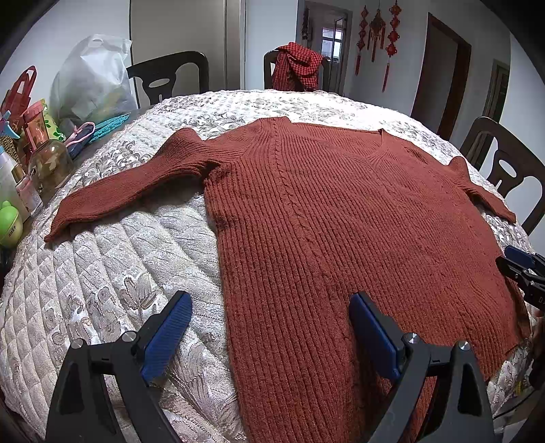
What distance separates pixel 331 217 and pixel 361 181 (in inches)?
3.02

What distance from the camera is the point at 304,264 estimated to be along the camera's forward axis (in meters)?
0.127

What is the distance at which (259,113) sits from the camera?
1.185 ft

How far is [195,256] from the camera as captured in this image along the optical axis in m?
0.140

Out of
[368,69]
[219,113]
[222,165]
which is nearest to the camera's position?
[222,165]

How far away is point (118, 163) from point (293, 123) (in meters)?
0.281

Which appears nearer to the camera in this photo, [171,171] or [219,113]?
[171,171]

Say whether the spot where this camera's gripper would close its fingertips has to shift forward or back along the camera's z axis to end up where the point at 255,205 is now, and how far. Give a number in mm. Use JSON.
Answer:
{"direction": "forward", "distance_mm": 30}

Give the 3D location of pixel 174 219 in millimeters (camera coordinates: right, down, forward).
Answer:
(-78, -12, 161)

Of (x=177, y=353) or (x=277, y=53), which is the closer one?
(x=177, y=353)

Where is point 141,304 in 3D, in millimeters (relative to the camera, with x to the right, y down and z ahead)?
(-82, 45, 111)

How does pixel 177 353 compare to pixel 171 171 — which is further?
pixel 171 171

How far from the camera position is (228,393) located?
0.082 metres

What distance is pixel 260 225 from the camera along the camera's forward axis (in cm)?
14.6

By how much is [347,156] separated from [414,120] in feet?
1.956

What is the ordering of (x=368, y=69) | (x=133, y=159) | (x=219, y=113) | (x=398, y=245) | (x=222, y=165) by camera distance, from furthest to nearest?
(x=368, y=69) > (x=219, y=113) > (x=133, y=159) > (x=222, y=165) > (x=398, y=245)

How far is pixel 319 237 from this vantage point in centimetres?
14.4

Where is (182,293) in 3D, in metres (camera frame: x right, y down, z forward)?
(-0.048, 0.033, 0.106)

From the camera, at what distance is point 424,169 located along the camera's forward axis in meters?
0.242

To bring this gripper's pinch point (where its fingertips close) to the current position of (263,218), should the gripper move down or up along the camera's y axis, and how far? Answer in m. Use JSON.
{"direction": "up", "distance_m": 0.046}

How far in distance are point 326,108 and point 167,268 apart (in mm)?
478

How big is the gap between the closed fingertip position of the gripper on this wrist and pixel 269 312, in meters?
0.024

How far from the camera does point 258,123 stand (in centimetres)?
27.9

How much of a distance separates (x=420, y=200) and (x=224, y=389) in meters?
0.245

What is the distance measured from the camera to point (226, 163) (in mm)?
190

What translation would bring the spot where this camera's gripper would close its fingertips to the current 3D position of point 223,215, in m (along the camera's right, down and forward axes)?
(-0.033, -0.048, 0.020)

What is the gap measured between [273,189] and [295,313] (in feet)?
0.353
